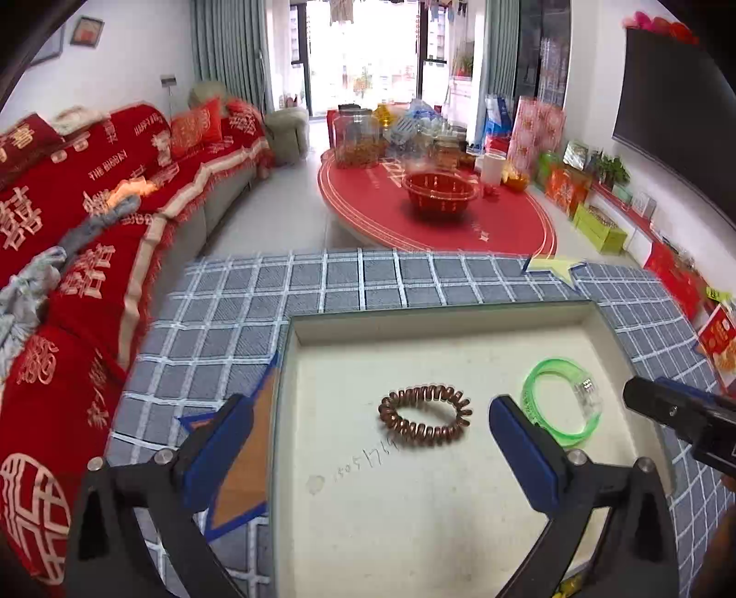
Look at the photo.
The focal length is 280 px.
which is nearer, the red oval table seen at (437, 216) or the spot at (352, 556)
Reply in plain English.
The spot at (352, 556), by the look of it.
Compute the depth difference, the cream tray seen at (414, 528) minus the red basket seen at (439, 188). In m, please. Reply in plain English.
Something like -0.530 meters.
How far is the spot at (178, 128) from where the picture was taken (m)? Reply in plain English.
Looks like 1.242 meters.
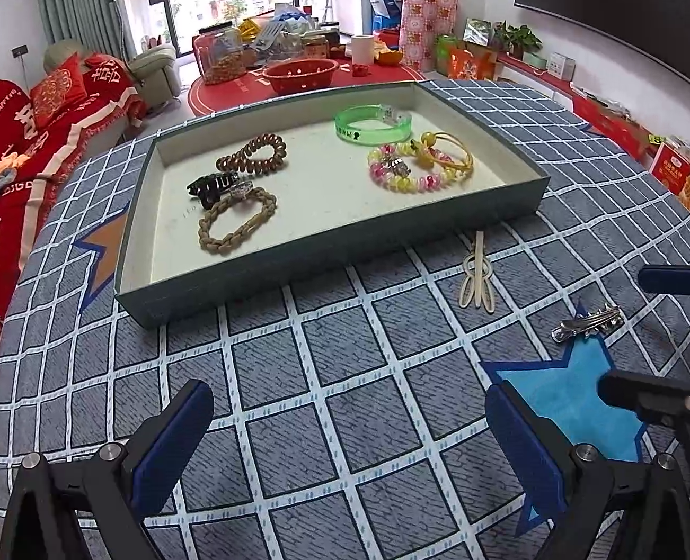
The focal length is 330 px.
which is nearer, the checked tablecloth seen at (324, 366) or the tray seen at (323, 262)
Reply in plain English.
The checked tablecloth, by the look of it.
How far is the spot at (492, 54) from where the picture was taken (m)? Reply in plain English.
Looks like 1.654 meters.
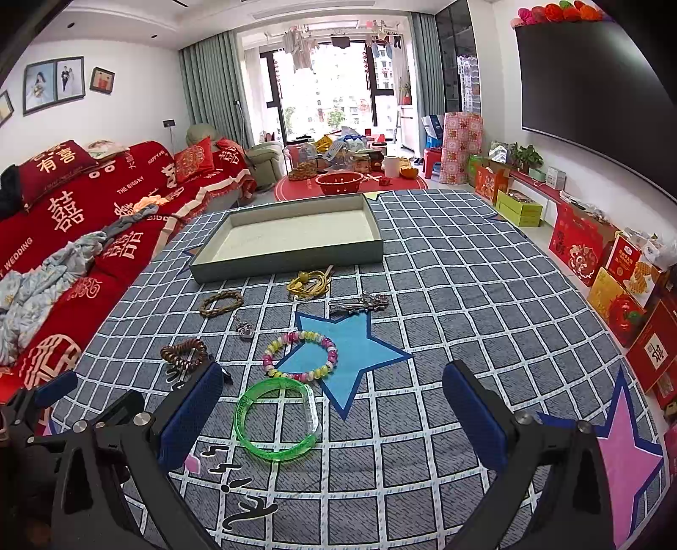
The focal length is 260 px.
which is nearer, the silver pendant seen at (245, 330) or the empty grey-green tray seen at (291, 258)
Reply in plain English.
The silver pendant, by the look of it.
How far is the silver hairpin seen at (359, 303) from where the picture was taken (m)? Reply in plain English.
Looks like 0.291 meters.
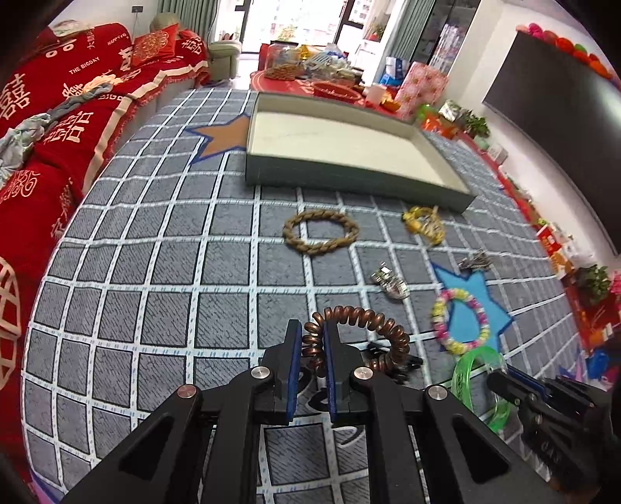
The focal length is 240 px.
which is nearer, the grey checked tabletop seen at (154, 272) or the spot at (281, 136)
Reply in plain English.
The grey checked tabletop seen at (154, 272), by the look of it.
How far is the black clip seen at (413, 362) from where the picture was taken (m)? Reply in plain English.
Looks like 0.142 meters.
